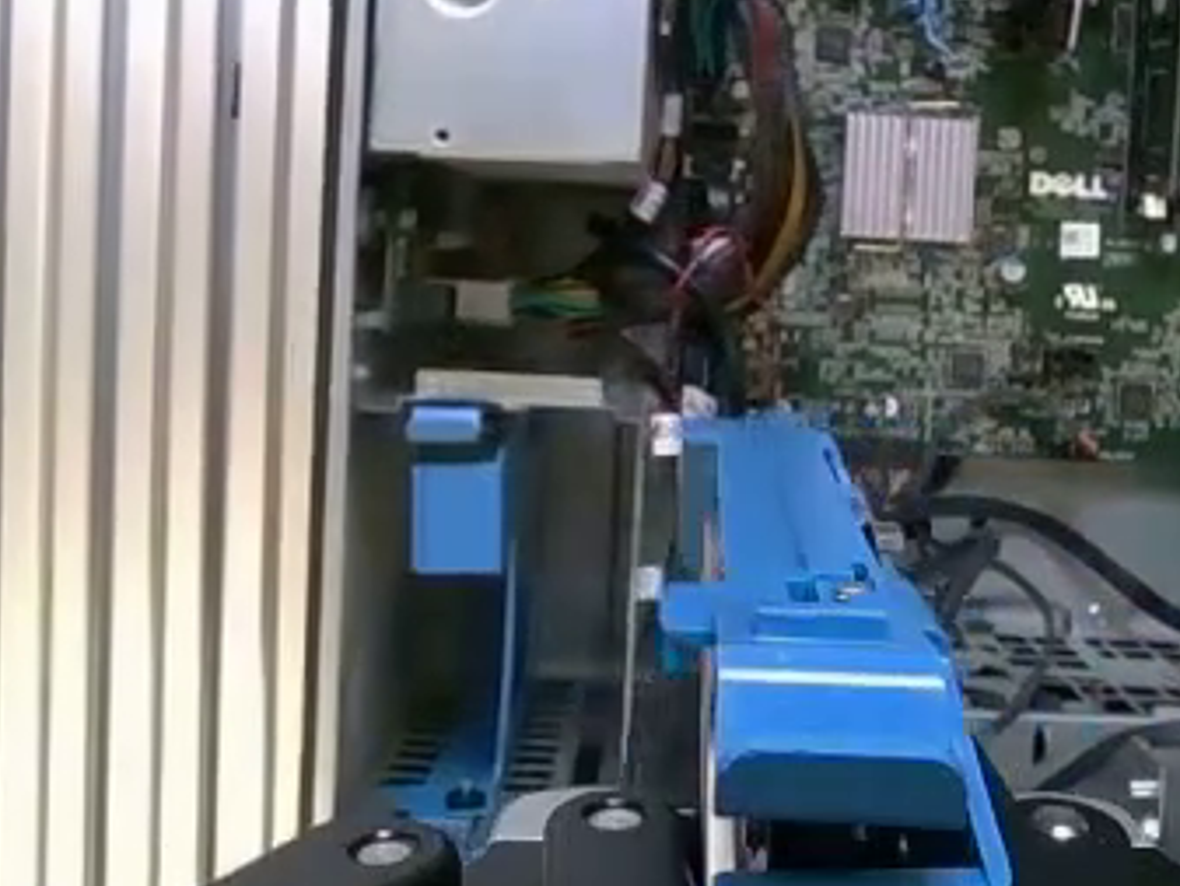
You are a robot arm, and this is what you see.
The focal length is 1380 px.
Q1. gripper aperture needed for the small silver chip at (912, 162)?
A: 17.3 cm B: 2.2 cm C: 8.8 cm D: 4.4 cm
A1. D

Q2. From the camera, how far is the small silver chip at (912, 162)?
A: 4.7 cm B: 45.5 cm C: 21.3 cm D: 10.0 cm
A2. B

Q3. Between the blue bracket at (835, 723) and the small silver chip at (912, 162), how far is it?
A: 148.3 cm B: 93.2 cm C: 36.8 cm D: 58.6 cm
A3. C

